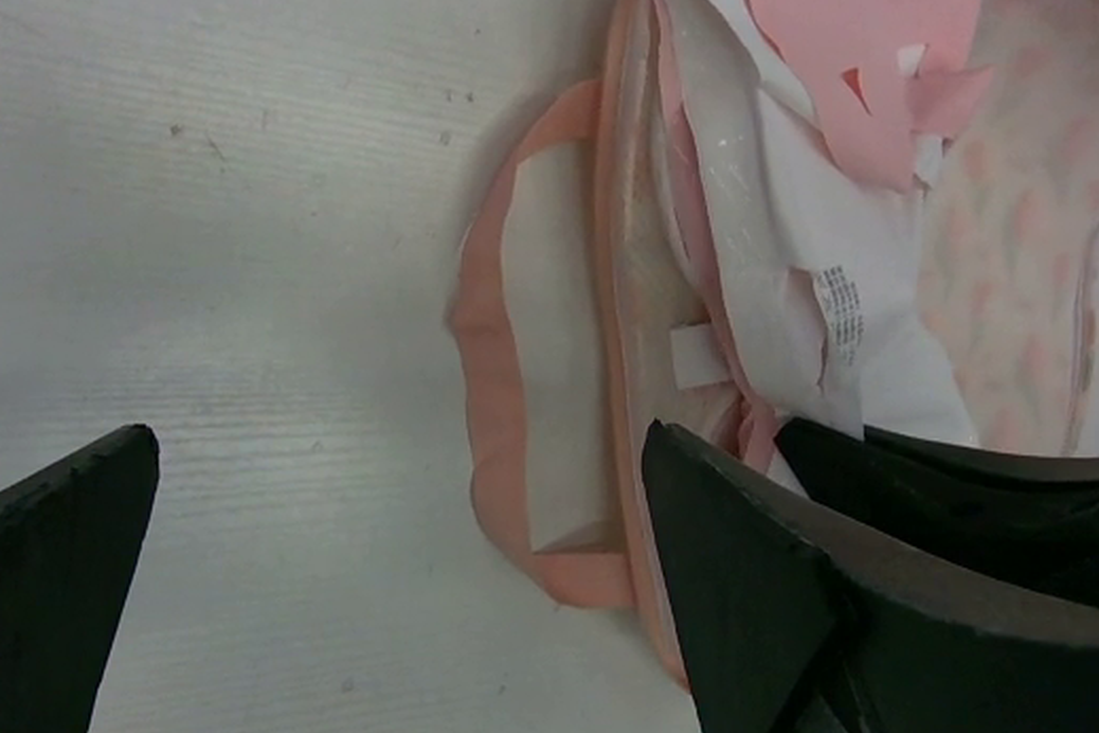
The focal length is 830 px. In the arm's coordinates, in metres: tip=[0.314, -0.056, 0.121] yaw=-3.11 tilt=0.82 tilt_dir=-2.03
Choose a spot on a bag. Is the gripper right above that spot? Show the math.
Bag: pixel (953, 267)
Going straight down, the gripper lands at: (253, 326)
Error right in the picture ≈ 0.356 m
Error up in the picture ≈ 0.001 m
Picture right, in the arm's axes = (cos(yaw), sin(yaw)) = (cos(-3.11), sin(-3.11)) = (-1.000, -0.032)
Picture up, in the arm's axes = (-sin(yaw), cos(yaw)) = (0.032, -1.000)
Move = error right × picture right + error up × picture up = 0.356 × (-1.000, -0.032) + 0.001 × (0.032, -1.000) = (-0.356, -0.012) m
Goal = tip + move = (0.314, -0.056) + (-0.356, -0.012) = (-0.042, -0.068) m
Length of the move = √((-0.356)² + (-0.012)²) = 0.356 m
Lined up (within 0.02 m)? 0.356 ≥ 0.02, so no
